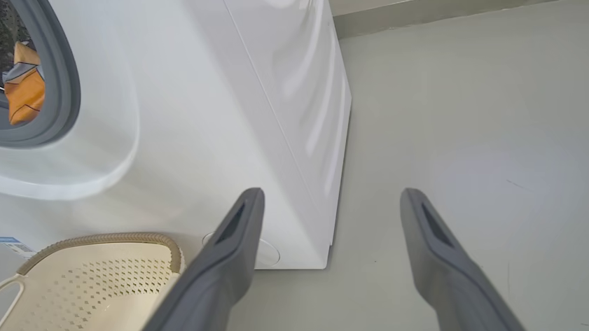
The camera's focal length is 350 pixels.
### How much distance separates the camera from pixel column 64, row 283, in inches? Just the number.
21

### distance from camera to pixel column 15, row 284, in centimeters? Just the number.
50

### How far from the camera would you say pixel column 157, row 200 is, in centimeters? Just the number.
41

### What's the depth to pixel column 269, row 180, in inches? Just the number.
13

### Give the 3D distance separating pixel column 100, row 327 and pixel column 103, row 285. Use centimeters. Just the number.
6

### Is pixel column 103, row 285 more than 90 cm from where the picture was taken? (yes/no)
No

